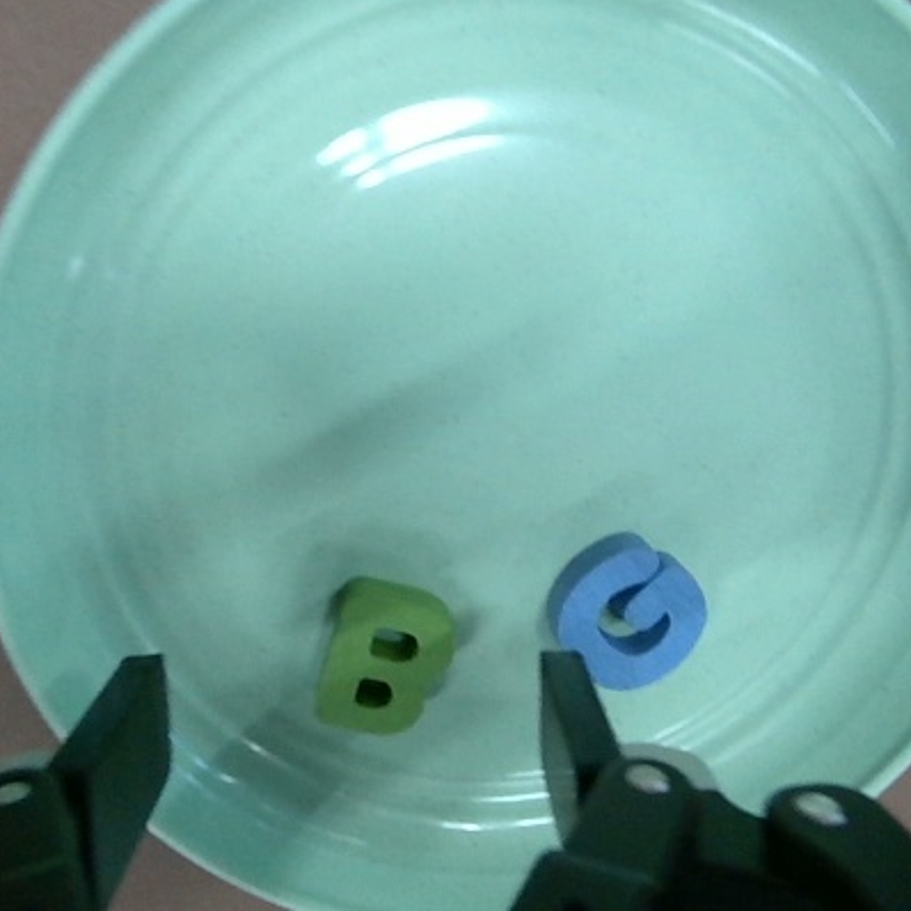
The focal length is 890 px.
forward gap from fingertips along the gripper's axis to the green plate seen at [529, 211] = 1.3 centimetres.
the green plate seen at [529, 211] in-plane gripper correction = 3.3 centimetres to the right; 8.8 centimetres up.
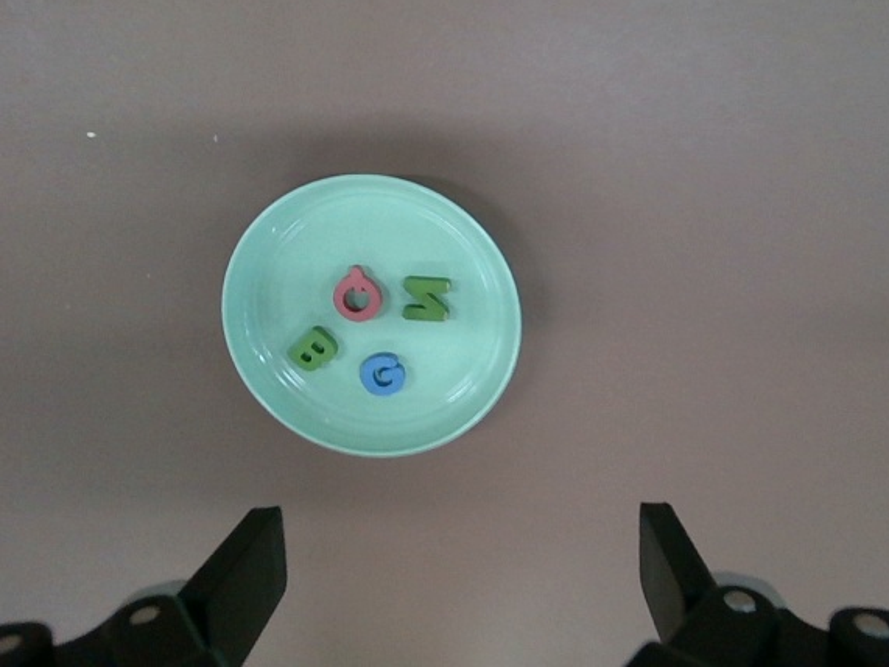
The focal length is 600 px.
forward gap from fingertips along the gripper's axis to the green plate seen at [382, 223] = 24.4 centimetres.
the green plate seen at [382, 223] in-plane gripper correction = 6.6 centimetres to the left; 7.9 centimetres up.
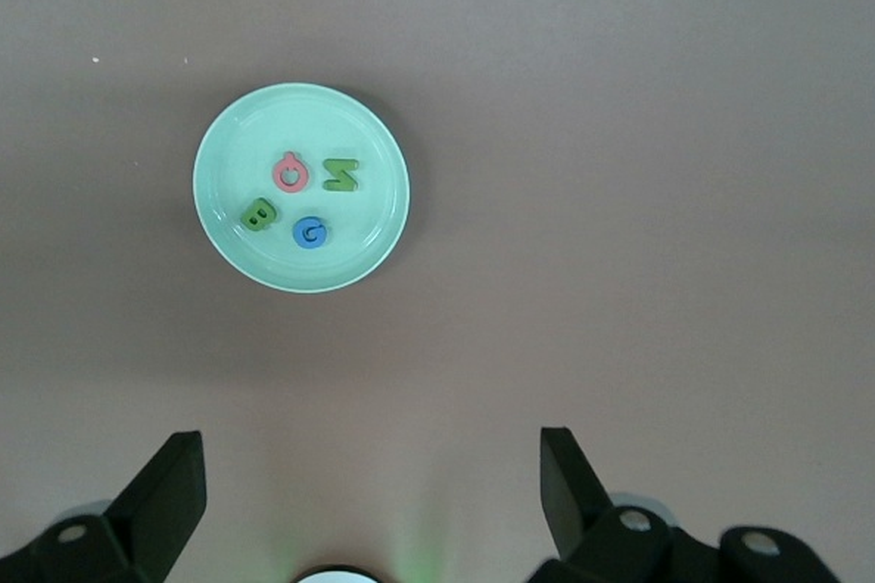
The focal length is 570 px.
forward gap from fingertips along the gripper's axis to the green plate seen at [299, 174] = 38.4 centimetres.
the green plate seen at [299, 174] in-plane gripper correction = 8.9 centimetres to the left; 7.0 centimetres up.
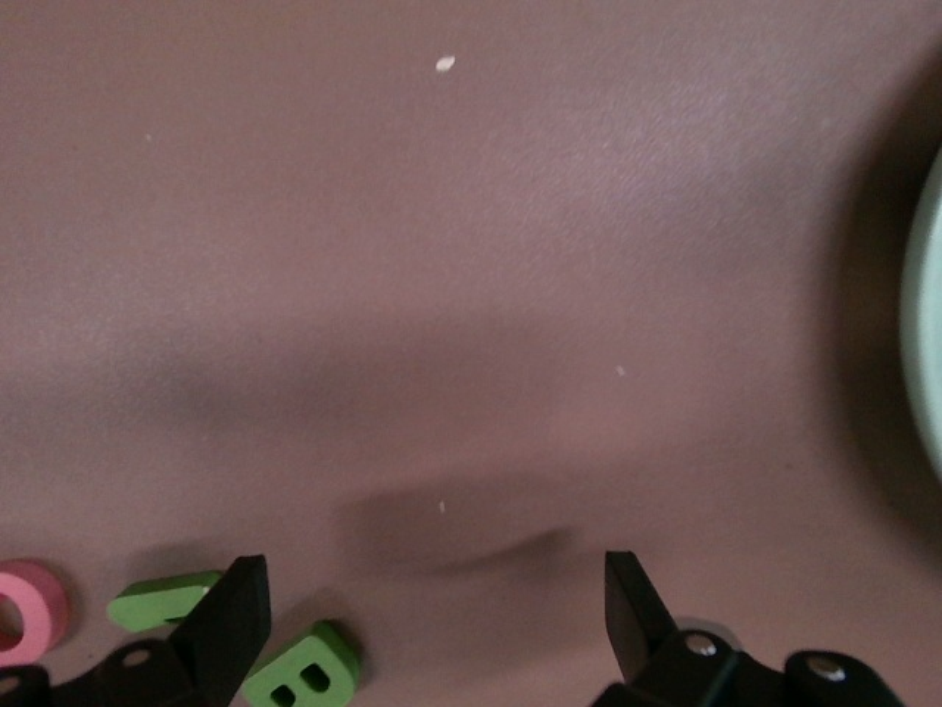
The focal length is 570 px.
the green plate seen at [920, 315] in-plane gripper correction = 11.7 centimetres to the right; 7.2 centimetres up.
